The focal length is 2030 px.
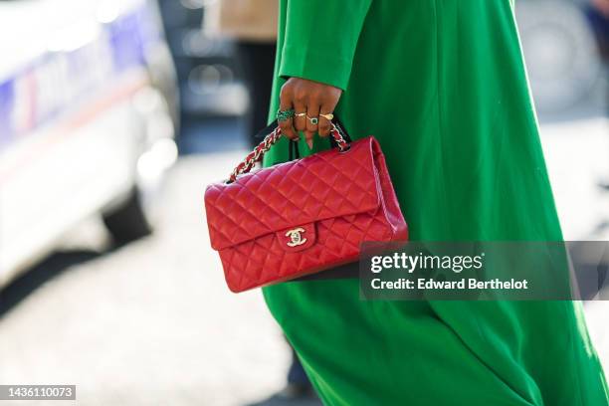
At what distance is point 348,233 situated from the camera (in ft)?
13.1

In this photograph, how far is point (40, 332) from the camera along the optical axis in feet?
25.8

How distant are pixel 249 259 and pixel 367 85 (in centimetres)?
46

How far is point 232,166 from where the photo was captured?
526 inches

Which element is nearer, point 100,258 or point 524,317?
point 524,317

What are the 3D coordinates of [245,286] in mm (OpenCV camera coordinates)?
(-120, 168, 4114)

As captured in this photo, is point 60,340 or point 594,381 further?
point 60,340

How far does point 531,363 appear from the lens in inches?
172

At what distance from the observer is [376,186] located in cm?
396

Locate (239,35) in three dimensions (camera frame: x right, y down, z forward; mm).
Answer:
(-214, -550, 6667)

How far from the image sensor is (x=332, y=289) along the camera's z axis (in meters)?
4.40

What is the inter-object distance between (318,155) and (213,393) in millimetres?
2574

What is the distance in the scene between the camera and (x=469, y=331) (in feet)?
13.6

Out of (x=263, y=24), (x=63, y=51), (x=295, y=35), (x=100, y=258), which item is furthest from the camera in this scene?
(x=100, y=258)

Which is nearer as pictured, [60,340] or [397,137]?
[397,137]

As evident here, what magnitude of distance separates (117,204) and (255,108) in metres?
3.11

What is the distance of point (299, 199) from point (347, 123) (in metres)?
0.32

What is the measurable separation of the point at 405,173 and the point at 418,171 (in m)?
0.05

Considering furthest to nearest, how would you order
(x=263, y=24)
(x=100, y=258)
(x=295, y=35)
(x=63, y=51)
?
(x=100, y=258), (x=63, y=51), (x=263, y=24), (x=295, y=35)

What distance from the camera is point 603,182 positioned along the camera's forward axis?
11.2 m

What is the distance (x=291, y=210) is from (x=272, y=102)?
48cm

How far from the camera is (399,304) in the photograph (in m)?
4.24

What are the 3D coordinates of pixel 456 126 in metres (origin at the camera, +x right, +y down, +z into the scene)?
(0.31, -0.16, 4.17)
